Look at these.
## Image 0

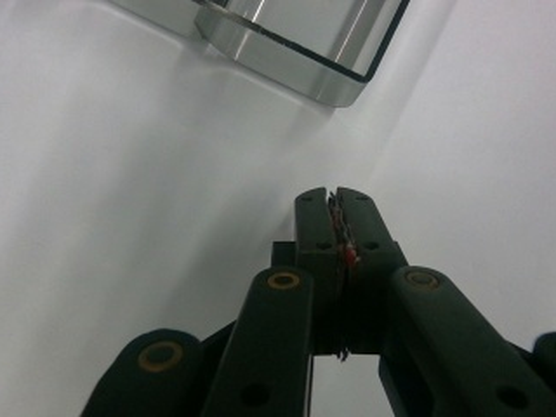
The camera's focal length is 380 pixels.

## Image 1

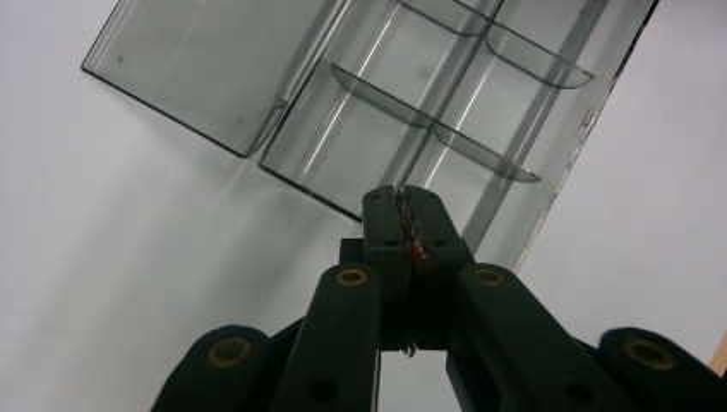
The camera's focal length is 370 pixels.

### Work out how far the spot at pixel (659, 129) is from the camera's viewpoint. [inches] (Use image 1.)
around 8.3 inches

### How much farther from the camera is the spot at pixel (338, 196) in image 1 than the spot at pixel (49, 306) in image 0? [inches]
1.7 inches

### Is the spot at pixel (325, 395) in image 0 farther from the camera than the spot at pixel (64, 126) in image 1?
no

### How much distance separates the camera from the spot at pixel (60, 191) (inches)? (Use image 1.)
around 8.1 inches

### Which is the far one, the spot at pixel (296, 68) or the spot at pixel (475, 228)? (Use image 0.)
the spot at pixel (475, 228)

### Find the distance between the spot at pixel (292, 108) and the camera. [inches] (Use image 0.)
around 6.1 inches

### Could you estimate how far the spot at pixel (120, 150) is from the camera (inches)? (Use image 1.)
around 8.1 inches

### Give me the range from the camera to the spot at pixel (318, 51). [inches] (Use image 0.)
around 6.0 inches

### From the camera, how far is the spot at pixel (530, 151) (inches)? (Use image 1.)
around 8.2 inches

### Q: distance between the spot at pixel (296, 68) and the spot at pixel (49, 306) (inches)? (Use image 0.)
around 5.5 inches

